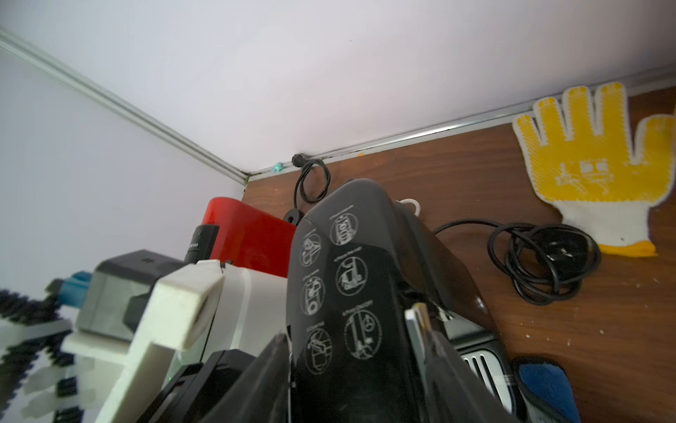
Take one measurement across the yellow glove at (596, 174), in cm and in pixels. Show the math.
True size ≈ 17.7 cm
Edge pixels: (592, 108), (602, 251)
Size in the image = √((602 - 592)² + (251 - 108)²) = 143 px
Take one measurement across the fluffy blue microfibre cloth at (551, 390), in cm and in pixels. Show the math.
True size ≈ 3.4 cm
Edge pixels: (544, 402), (564, 373)
Size in the image = √((564 - 544)² + (402 - 373)²) = 35 px
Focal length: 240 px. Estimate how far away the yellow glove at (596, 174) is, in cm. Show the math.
Distance = focal length · true size / size in the image = 240 · 17.7 / 143 = 29.7 cm
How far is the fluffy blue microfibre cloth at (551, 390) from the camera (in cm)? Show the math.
Distance = focal length · true size / size in the image = 240 · 3.4 / 35 = 23.3 cm
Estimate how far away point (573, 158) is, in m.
0.303
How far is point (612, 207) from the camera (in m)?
0.264
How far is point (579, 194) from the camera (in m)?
0.286
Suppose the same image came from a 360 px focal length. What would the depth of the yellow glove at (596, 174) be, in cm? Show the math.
Distance = focal length · true size / size in the image = 360 · 17.7 / 143 = 44.6 cm
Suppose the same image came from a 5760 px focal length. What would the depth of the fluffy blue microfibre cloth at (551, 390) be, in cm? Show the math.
Distance = focal length · true size / size in the image = 5760 · 3.4 / 35 = 559.5 cm
